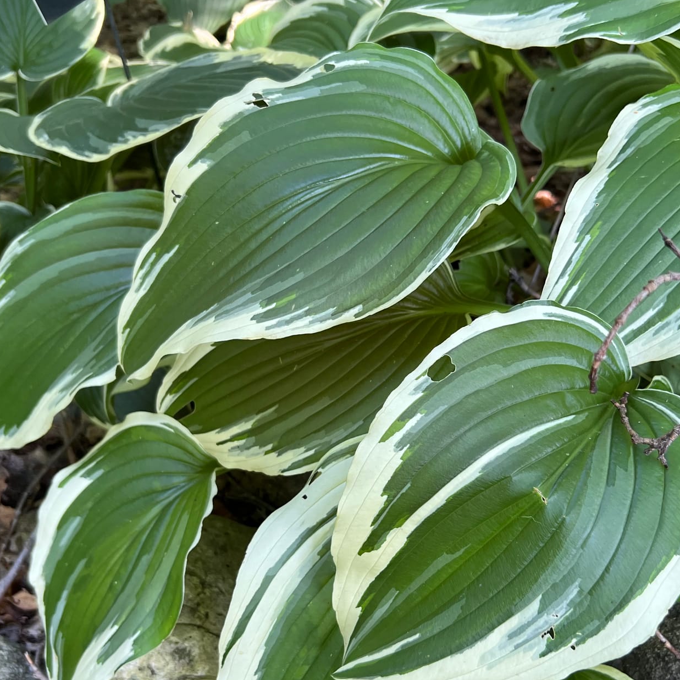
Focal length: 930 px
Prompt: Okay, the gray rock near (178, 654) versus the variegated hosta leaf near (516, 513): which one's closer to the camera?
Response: the variegated hosta leaf

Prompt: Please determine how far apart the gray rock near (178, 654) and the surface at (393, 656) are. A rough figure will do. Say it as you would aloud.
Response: twenty-six centimetres

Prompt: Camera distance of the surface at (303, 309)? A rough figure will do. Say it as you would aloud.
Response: fifty-two centimetres

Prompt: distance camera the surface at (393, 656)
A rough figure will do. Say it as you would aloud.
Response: forty-six centimetres

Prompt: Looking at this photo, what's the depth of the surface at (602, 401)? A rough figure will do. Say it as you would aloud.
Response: forty-nine centimetres

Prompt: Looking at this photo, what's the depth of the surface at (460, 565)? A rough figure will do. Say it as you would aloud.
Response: forty-six centimetres

